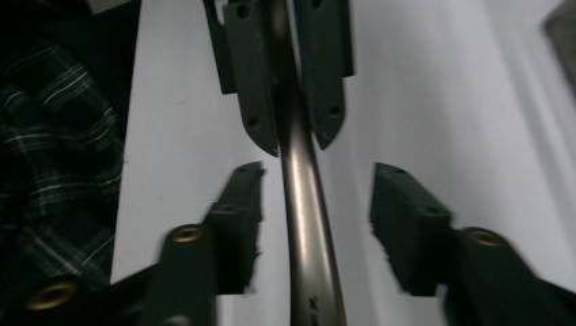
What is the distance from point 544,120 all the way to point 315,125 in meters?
0.159

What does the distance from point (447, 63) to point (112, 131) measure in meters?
0.271

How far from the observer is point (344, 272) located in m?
0.144

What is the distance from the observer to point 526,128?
0.166 metres

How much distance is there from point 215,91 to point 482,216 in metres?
0.163

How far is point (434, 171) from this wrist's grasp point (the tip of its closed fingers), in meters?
0.084

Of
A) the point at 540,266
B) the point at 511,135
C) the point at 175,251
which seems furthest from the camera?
the point at 511,135

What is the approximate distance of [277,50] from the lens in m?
0.094

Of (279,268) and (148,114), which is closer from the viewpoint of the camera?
(279,268)

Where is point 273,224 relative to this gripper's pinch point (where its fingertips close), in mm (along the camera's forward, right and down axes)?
(40, -16, 25)

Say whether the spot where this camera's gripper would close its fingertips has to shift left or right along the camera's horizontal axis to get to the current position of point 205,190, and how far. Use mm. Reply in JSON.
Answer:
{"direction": "left", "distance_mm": 53}

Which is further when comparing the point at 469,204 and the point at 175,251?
the point at 469,204

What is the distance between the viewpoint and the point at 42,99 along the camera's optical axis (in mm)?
249

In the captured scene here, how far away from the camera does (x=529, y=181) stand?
0.156 m

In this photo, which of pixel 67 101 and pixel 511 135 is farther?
pixel 67 101

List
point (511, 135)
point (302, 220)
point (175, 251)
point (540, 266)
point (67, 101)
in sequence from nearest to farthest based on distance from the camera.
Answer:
point (175, 251) → point (302, 220) → point (540, 266) → point (511, 135) → point (67, 101)

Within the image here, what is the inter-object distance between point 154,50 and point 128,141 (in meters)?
0.063

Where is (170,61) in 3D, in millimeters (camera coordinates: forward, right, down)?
(186, -74, -64)

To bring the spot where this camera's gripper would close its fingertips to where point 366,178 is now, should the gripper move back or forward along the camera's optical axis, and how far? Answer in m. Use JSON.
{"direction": "forward", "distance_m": 0.047}

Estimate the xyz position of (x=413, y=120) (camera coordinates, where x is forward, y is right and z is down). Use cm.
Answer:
(16.9, 7.2, -2.5)

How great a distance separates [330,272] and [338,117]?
0.149 ft

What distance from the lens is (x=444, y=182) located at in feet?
0.515

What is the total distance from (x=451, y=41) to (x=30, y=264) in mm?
317

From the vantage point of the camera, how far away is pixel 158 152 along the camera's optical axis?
167mm

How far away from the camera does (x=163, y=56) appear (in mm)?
188

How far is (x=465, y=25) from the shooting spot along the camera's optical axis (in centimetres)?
19.1

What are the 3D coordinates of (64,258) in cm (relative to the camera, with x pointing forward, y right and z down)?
(20.6, -15.7, 6.8)
